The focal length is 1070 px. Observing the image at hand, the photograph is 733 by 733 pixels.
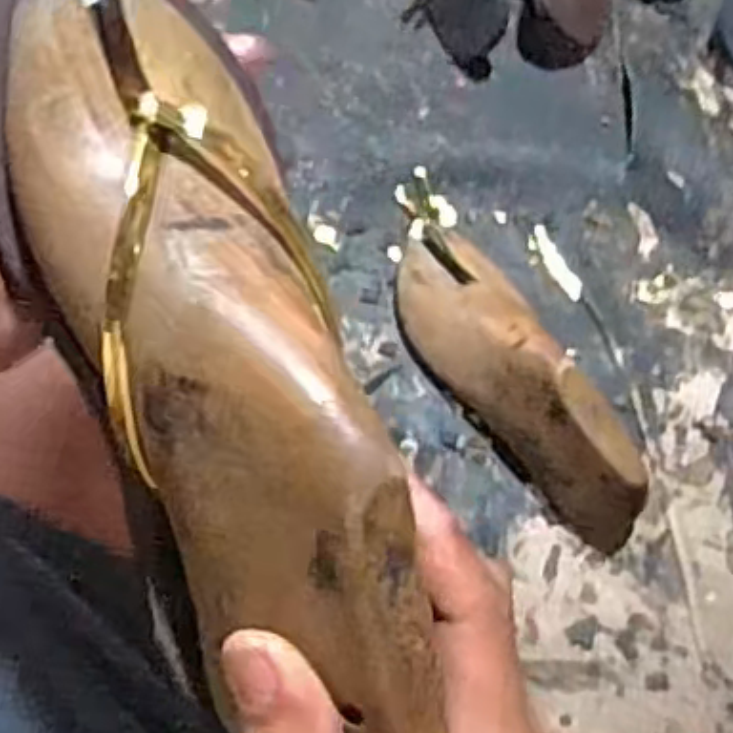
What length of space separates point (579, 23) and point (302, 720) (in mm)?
634

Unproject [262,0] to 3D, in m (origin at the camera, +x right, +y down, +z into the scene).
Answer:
(-0.078, -0.274, 0.796)

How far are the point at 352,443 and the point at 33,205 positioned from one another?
0.352 ft

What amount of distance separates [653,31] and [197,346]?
634mm

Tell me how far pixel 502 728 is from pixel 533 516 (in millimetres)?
416

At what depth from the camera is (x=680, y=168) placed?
75.7cm

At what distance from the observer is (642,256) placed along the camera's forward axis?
0.75 meters

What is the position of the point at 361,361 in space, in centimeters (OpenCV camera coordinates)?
(-0.3, -0.3, 71.9)

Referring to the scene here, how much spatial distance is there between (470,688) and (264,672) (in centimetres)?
5.5

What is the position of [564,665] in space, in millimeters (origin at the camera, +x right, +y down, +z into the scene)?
(123, 185, 674)

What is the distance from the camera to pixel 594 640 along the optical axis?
0.68 meters

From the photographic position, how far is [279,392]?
260 mm

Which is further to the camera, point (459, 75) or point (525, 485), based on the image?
point (459, 75)

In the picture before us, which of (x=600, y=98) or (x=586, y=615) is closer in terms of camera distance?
(x=586, y=615)

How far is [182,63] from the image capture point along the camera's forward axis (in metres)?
0.30

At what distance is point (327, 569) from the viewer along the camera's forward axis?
26.4cm

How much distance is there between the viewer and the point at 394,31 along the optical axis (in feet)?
2.60

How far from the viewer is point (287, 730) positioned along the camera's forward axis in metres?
0.27

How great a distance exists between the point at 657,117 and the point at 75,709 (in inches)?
22.36

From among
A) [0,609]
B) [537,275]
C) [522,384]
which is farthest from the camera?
[537,275]

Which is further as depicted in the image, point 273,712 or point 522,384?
point 522,384

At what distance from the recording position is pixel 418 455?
696mm

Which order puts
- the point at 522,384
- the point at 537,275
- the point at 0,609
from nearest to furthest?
the point at 0,609, the point at 522,384, the point at 537,275
